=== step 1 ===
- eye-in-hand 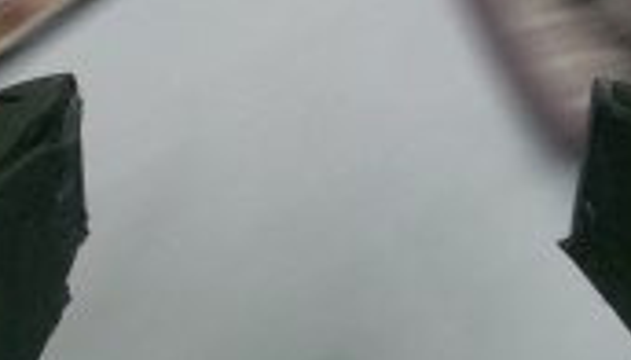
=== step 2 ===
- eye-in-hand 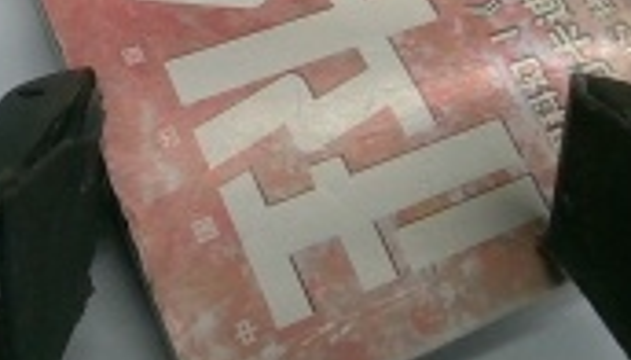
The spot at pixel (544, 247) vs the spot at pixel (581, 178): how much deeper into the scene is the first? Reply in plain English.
Something like 0.021 m.
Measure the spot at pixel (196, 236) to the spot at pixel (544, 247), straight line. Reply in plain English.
About 0.046 m.
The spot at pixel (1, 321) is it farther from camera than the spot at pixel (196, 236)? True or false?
False
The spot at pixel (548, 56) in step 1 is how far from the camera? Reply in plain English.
It's roughly 0.179 m from the lens.
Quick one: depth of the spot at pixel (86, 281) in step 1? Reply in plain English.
0.150 m.
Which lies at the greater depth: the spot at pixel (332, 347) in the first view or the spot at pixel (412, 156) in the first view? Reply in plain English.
The spot at pixel (412, 156) in the first view.
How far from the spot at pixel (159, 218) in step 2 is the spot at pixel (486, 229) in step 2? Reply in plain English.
Roughly 0.043 m.
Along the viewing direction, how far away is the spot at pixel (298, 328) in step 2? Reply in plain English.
Its depth is about 0.100 m.
